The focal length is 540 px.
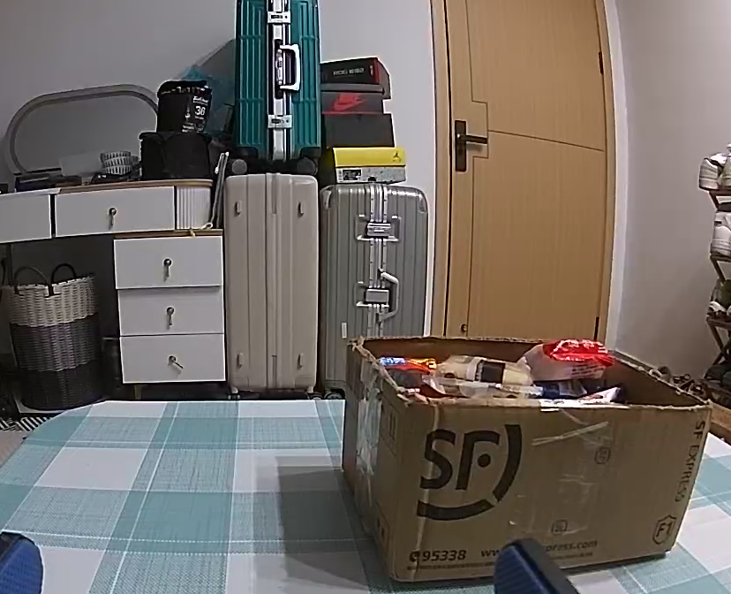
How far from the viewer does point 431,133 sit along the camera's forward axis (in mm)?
2264

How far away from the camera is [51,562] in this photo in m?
0.246

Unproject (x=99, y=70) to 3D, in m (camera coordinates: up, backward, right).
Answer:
(0.976, -1.905, -1.030)

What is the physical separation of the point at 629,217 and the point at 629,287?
350mm

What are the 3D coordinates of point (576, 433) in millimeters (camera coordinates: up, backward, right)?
(-65, -260, 111)

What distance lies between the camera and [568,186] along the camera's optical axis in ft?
8.026

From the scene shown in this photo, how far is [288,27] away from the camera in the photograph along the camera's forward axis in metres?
1.647

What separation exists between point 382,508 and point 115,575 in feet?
0.509

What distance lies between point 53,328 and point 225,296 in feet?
1.935

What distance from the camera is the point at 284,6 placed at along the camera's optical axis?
163.0 centimetres

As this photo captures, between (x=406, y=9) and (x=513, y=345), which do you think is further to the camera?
(x=406, y=9)

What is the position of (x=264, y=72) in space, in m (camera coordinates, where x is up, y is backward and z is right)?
(0.743, -1.651, -0.299)

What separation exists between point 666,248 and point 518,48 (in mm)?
1118

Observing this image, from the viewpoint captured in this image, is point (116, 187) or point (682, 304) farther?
point (682, 304)

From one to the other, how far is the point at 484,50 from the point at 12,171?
2.079m

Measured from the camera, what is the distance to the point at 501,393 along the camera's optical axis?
12.19 inches

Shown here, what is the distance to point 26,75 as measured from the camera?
182.7cm

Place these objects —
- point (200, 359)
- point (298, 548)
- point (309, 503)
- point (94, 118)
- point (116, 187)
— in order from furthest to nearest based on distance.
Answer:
1. point (94, 118)
2. point (200, 359)
3. point (116, 187)
4. point (309, 503)
5. point (298, 548)

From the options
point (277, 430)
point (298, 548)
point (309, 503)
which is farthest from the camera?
point (277, 430)

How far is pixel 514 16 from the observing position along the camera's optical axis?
2280 mm

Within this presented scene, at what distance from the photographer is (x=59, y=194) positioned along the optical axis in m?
1.509

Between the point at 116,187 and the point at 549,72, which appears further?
the point at 549,72

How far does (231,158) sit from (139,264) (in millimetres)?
456
